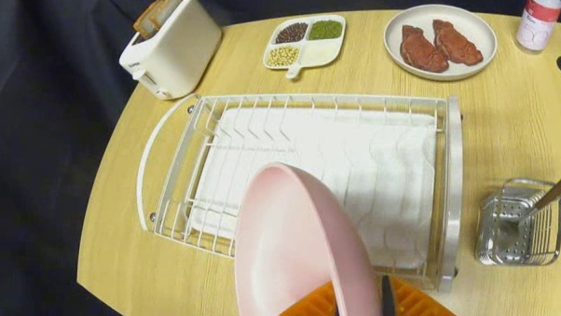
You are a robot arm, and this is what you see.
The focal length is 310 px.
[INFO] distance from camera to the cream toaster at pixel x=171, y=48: 522 mm
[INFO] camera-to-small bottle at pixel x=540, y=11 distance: 276 mm
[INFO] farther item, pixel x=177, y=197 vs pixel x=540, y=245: pixel x=177, y=197
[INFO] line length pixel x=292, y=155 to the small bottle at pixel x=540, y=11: 466 mm
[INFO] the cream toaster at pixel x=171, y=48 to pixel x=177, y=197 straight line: 307 mm
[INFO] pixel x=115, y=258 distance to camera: 518 mm
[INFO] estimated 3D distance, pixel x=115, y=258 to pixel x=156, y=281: 136 mm
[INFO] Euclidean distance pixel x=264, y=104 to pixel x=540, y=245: 473 mm
